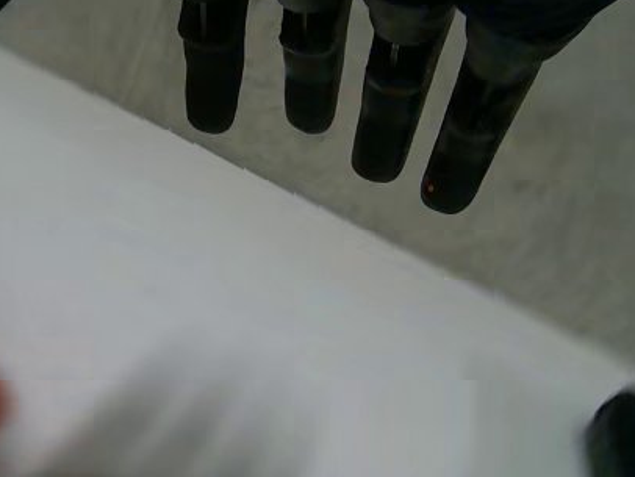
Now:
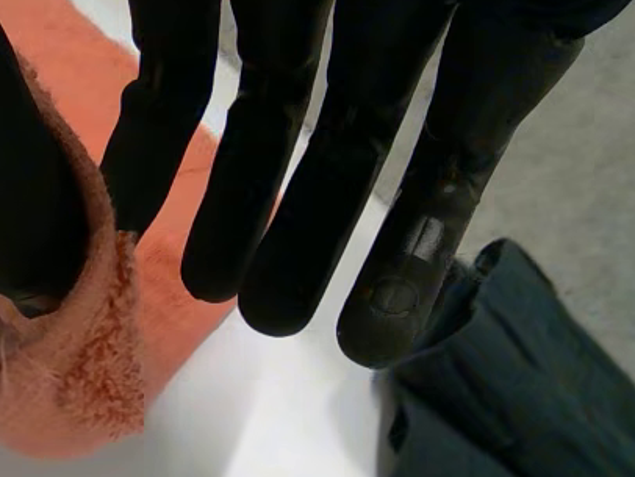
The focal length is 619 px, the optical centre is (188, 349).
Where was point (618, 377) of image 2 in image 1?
out of view
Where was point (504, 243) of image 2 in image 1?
out of view
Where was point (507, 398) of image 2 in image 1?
out of view
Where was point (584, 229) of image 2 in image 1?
out of view
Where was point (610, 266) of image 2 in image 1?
out of view
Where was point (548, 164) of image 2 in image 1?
out of view
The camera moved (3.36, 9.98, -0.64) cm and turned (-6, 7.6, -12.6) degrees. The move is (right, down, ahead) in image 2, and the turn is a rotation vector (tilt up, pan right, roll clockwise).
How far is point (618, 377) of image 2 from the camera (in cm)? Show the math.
Same point in image 1: out of view, so can't triangulate
Depth by eye ~ 43.1 cm
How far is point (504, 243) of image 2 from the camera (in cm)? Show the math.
Same point in image 1: out of view, so can't triangulate
Depth by eye ~ 39.6 cm
